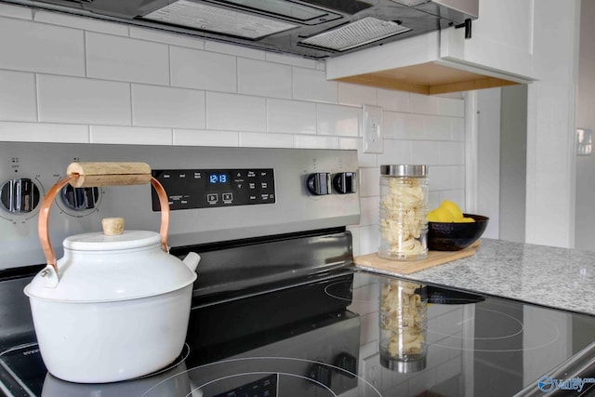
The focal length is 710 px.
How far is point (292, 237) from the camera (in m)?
1.282
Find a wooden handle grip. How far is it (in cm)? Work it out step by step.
Position in the image: (108, 174)
Endpoints: (68, 174), (150, 173)
Size in the image = √((150 - 68)² + (174 - 173)²) = 82 px
Physical size ≈ 10.4 cm
Depth = focal length · physical size / size in the image = 710 · 10.4 / 82 = 90.0 cm
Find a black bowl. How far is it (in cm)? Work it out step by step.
Position in the image: (456, 233)
Endpoints: (428, 241), (486, 225)
Size in the image = √((486 - 428)² + (241 - 225)²) = 60 px
Physical size ≈ 12.1 cm
Depth = focal length · physical size / size in the image = 710 · 12.1 / 60 = 143.2 cm
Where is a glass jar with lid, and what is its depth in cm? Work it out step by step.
Position in the image: (403, 212)
Endpoints: (403, 165), (403, 259)
Size in the image = 259 - 165 = 94 px
Physical size ≈ 18.2 cm
Depth = focal length · physical size / size in the image = 710 · 18.2 / 94 = 137.5 cm
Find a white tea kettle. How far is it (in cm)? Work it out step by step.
Position in the image: (110, 291)
Endpoints: (106, 380), (115, 163)
Size in the image = √((115 - 106)² + (380 - 163)²) = 217 px
Physical size ≈ 26.4 cm
Depth = focal length · physical size / size in the image = 710 · 26.4 / 217 = 86.4 cm
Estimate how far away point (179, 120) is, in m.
1.158
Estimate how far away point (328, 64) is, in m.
1.388
